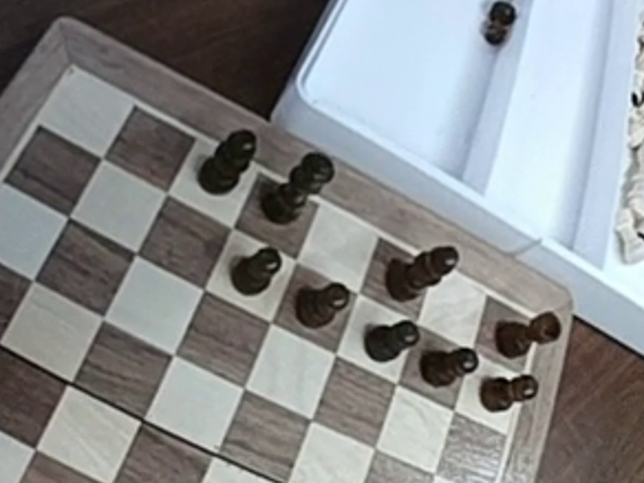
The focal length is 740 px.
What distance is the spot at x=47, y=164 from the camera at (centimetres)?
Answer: 28 centimetres.
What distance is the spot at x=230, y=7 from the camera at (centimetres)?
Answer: 37 centimetres.
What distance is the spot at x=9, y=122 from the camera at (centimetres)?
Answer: 28 centimetres.
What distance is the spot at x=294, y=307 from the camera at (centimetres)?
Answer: 31 centimetres.
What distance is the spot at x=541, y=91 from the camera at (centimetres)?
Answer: 44 centimetres.
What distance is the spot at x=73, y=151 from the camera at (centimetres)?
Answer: 29 centimetres.
